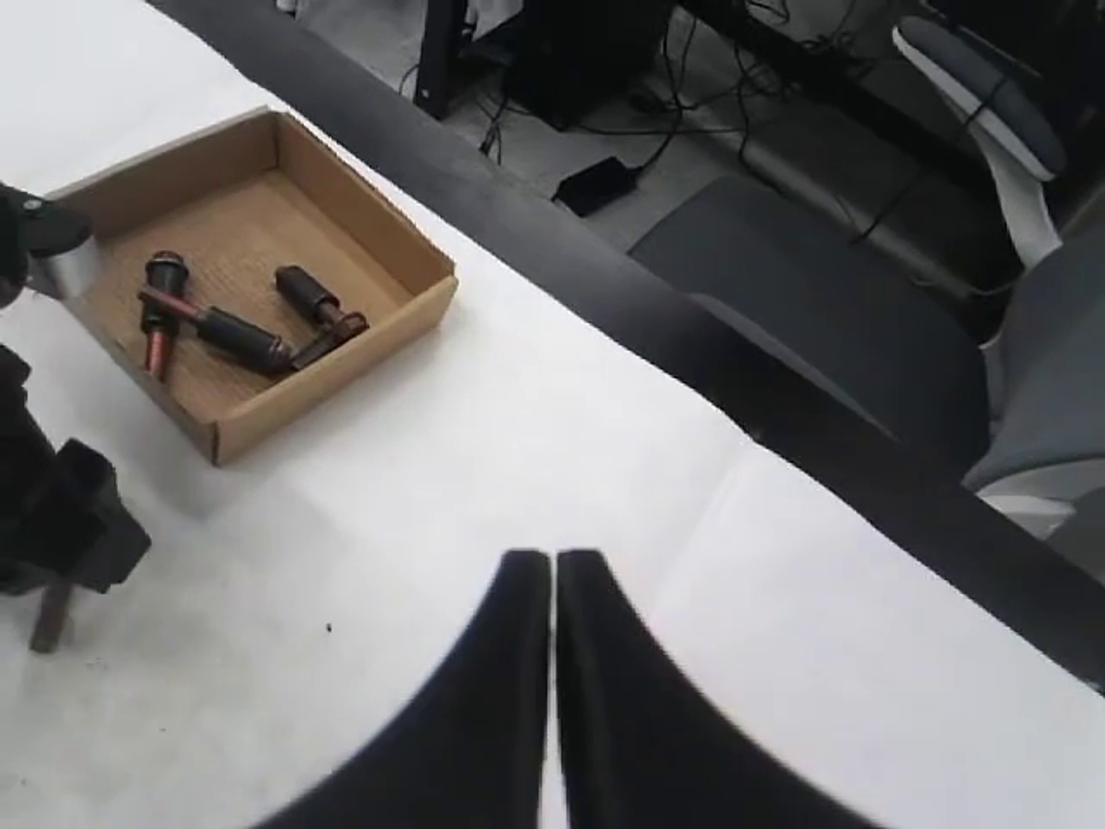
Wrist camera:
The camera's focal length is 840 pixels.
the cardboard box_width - 0.162 m
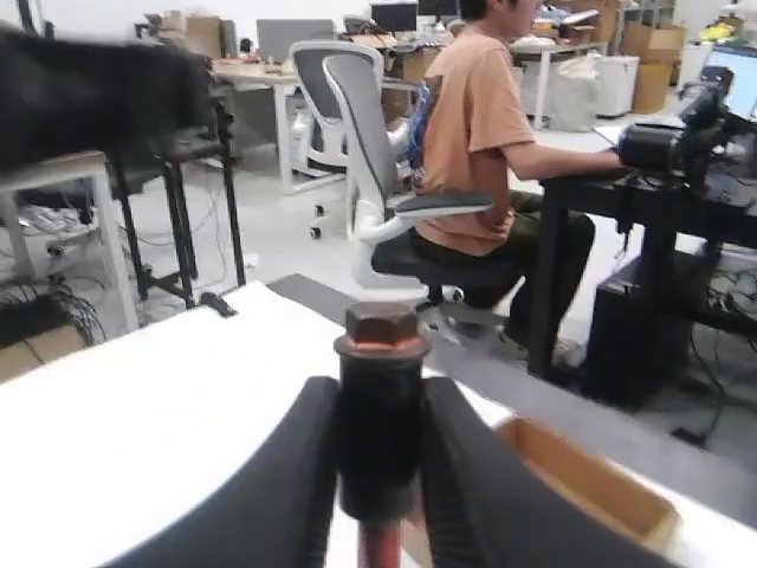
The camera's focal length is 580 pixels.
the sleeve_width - 0.122 m
